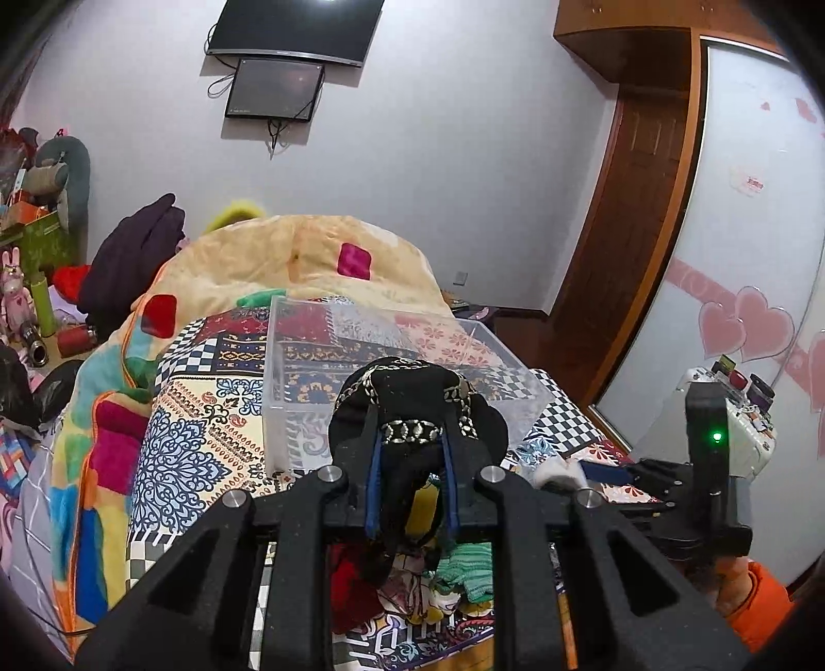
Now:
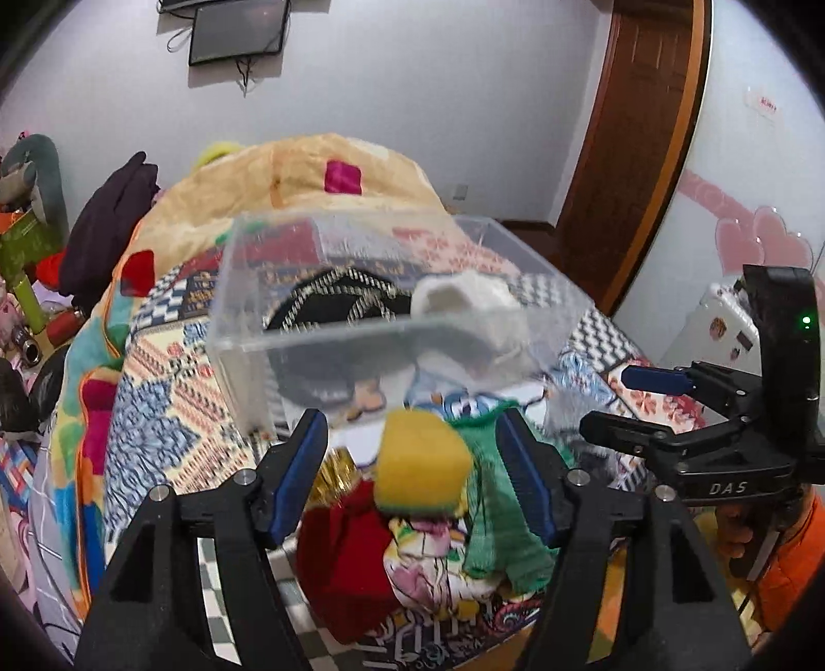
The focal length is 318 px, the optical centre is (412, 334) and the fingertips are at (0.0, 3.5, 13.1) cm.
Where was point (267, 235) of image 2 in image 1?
[288, 312]
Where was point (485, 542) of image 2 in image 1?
[449, 563]
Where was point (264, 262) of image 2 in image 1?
[286, 337]
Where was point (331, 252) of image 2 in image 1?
[341, 335]
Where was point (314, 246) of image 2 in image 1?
[327, 328]
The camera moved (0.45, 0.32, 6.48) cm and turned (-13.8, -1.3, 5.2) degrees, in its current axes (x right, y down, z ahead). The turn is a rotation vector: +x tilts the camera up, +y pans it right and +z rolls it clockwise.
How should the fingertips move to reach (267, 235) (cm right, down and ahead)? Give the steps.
Same point in image 1: (288, 312)
Lens distortion: too large to triangulate
Estimated depth ≈ 24.3 cm
Right of the camera ≈ -12.4 cm
Down from the camera ≈ -8.4 cm
From the fingertips = (right, down, depth) − fingertips = (-12.4, -8.4, 24.3) − (0.0, 3.5, 13.1) = (-12.4, -11.9, 11.2) cm
Between the fingers? no
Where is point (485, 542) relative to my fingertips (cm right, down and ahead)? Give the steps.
Same point in image 1: (449, 563)
Lens distortion: too large to triangulate
Estimated depth ≈ 11.8 cm
Right of the camera ≈ 3.3 cm
Down from the camera ≈ 9.4 cm
From the fingertips = (right, down, depth) − fingertips = (3.3, 9.4, 11.8) − (0.0, 3.5, 13.1) = (3.3, 5.9, -1.3) cm
Between the fingers? no
